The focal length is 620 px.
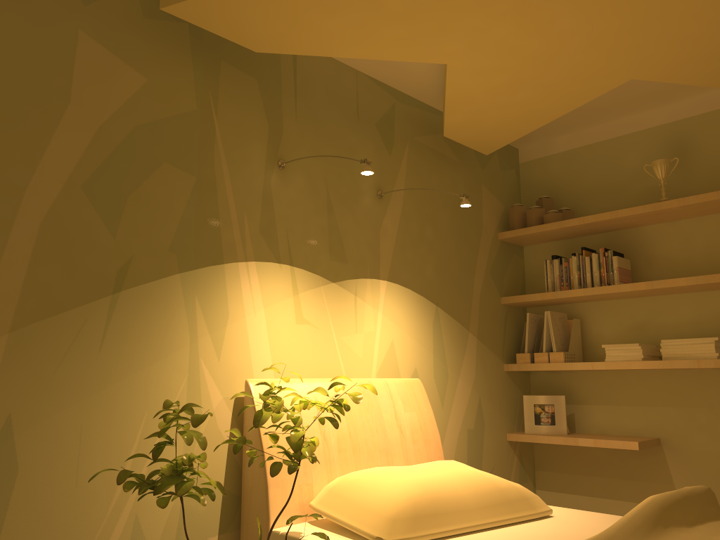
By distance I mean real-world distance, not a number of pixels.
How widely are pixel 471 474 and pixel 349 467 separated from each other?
48cm

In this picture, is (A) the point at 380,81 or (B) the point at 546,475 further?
(B) the point at 546,475

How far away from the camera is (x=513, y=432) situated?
3.69 m

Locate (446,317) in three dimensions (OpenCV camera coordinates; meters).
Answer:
(0.47, 0.26, 3.36)

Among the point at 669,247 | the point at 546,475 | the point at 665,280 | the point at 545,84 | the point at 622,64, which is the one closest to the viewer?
the point at 622,64

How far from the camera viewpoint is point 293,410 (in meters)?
2.02

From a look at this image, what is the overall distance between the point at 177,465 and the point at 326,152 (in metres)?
1.64

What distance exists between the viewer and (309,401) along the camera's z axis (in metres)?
2.08

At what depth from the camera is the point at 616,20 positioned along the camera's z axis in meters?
2.24

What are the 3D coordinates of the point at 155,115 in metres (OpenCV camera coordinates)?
(-0.74, -0.56, 2.26)

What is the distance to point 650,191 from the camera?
352 centimetres

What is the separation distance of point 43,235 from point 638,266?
3.00 meters

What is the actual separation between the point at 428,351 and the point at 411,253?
1.68ft

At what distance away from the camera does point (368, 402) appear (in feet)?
8.86

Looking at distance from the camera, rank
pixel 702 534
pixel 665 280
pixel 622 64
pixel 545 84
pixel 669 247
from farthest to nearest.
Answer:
pixel 669 247, pixel 665 280, pixel 545 84, pixel 622 64, pixel 702 534

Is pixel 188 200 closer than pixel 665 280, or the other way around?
pixel 188 200

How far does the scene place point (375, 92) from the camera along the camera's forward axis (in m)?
3.17

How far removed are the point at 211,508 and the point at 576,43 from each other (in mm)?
2198

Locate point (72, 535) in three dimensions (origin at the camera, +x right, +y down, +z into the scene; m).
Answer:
(-0.87, 0.80, 1.88)

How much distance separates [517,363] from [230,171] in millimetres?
2097

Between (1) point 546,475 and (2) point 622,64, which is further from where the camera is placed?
(1) point 546,475

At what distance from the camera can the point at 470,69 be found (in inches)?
102

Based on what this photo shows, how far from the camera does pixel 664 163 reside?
10.9ft
